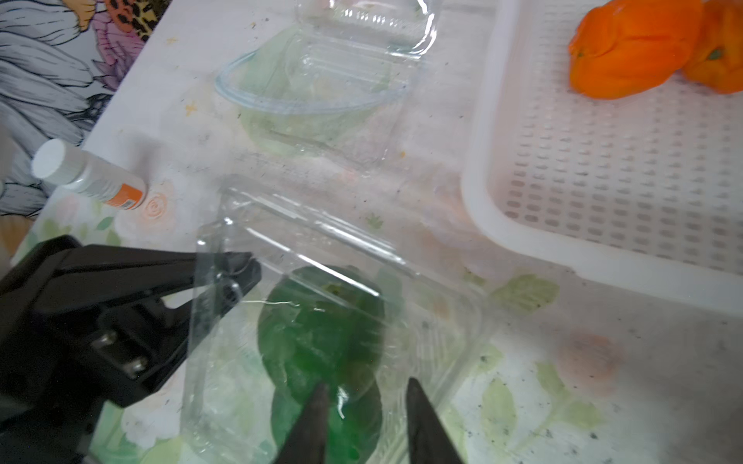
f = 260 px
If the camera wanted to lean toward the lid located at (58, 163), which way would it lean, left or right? left
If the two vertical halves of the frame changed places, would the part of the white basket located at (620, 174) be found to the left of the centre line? yes
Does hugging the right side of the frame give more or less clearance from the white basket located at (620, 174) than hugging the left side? less
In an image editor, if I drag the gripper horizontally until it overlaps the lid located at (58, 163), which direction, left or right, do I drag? left
